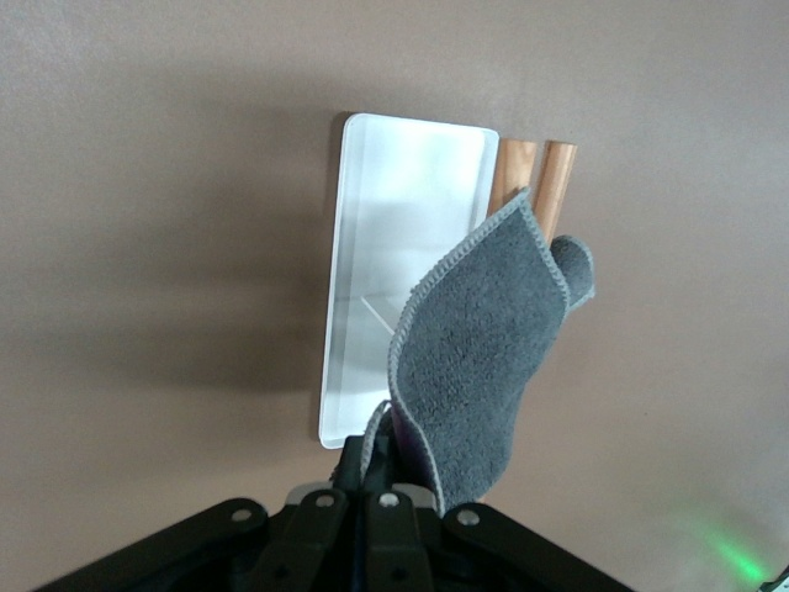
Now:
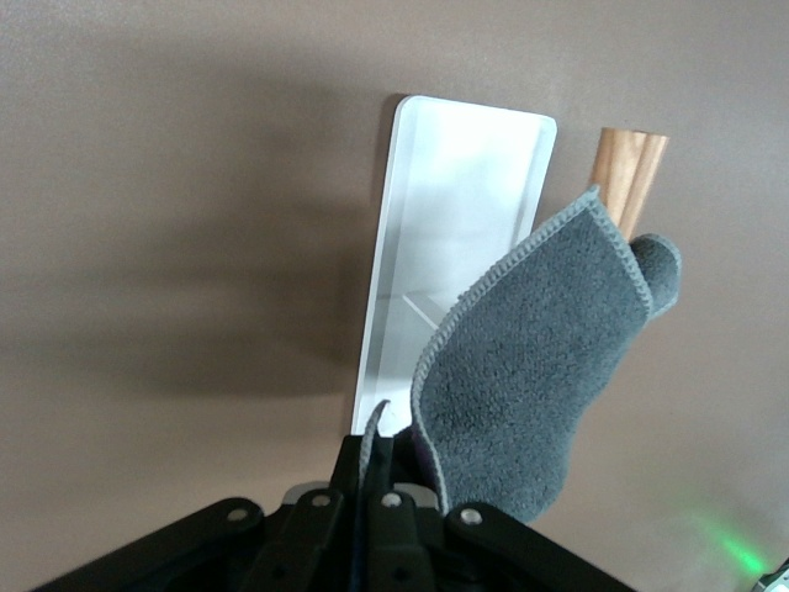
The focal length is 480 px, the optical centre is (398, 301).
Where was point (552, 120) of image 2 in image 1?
[495, 132]
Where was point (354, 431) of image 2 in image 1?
[322, 426]
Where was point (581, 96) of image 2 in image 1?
[524, 110]
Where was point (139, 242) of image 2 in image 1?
[111, 249]
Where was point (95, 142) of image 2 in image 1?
[69, 161]
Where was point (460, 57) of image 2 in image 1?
[403, 78]
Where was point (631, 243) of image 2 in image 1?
[552, 241]
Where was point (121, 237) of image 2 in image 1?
[95, 245]
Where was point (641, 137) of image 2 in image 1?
[532, 145]
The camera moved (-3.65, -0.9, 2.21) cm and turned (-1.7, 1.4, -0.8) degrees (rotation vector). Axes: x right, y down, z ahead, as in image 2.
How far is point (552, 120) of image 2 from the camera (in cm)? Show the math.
Match in image 1: (495, 132)
Lens distortion: small
Without the rotation = (495, 132) rotated by (1.7, -1.4, 0.8) degrees = (486, 118)
Disparity in x = 486 − 552 = -66 px
Pixels from centre = 486 − 398 = 88 px
Depth = (focal length × move right − pixels from centre × move ahead) / disparity = (480 × (-3.65) − 88 × 2.21) / (-66) = (-1752 − 194.48) / (-66) = -1946.48 / (-66) = 29.5 cm
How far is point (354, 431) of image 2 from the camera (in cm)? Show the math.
Match in image 1: (322, 426)
Lens distortion: small
Without the rotation = (322, 426) rotated by (1.7, -1.4, 0.8) degrees = (309, 410)
Disparity in x = 309 − 354 = -45 px
Pixels from centre = 309 − 398 = -89 px
Depth = (focal length × move right − pixels from centre × move ahead) / disparity = (480 × (-3.65) − (-89) × 2.21) / (-45) = (-1752 − (-196.69)) / (-45) = -1555.31 / (-45) = 34.6 cm
